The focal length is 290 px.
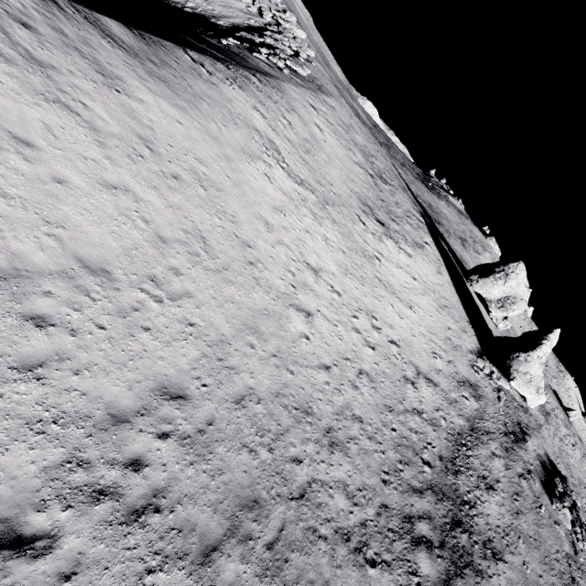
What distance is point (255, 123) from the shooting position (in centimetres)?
1781

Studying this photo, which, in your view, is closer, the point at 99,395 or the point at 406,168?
the point at 99,395

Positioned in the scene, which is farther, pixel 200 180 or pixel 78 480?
pixel 200 180

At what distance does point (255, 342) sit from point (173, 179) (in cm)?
727

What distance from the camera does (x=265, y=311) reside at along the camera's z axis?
1295 cm

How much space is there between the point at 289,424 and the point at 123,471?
236 inches

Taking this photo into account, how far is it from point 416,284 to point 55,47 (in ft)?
86.4

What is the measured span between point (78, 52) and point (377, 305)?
19.3m

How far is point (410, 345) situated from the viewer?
21109 mm

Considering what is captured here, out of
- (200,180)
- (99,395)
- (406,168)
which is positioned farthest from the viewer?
(406,168)

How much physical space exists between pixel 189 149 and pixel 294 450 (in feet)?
43.4

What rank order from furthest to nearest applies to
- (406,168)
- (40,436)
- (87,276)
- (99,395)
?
1. (406,168)
2. (87,276)
3. (99,395)
4. (40,436)

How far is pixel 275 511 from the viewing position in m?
9.41

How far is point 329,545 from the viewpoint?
10.3m

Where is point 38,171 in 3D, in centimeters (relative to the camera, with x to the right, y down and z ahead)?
(-690, -329, 796)

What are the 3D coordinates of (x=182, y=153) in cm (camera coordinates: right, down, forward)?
(-471, -596, 1250)

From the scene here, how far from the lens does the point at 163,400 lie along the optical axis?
830 cm

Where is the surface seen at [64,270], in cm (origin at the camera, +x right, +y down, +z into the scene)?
(-592, -58, 759)

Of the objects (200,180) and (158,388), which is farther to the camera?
(200,180)

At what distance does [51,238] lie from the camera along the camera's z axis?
7.62 metres

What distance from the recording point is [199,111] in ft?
46.8

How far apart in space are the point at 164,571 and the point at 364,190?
1088 inches

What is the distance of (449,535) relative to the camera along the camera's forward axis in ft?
47.9
